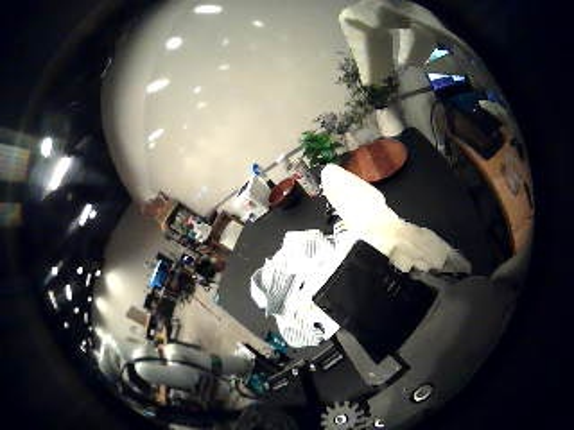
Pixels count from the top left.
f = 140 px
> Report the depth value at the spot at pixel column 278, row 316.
35.4 centimetres.
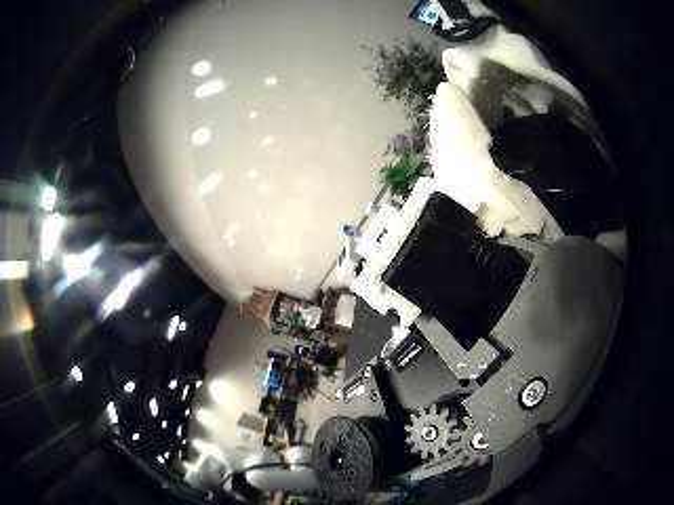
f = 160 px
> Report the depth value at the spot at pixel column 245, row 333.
521.5 centimetres.
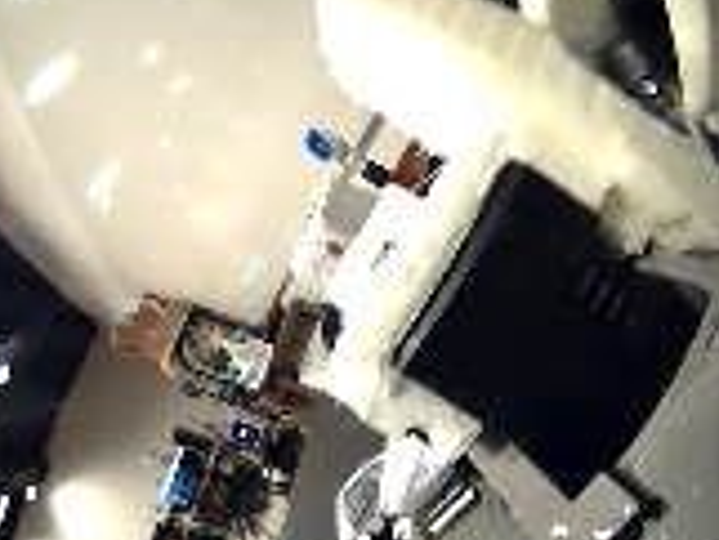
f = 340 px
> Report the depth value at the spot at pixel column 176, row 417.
520.2 centimetres.
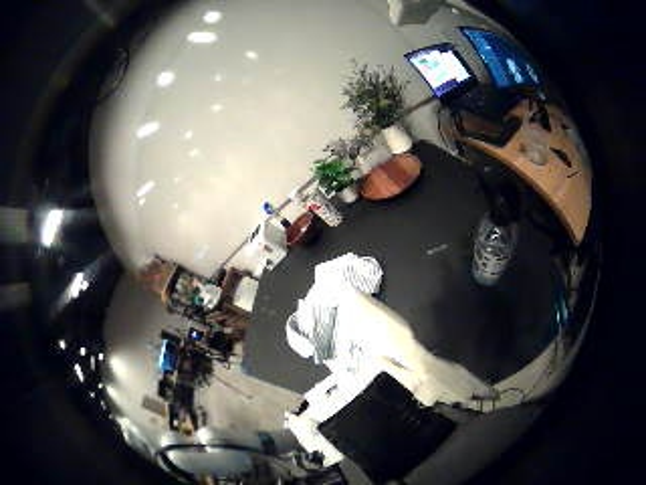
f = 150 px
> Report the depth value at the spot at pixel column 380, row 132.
61.5 centimetres.
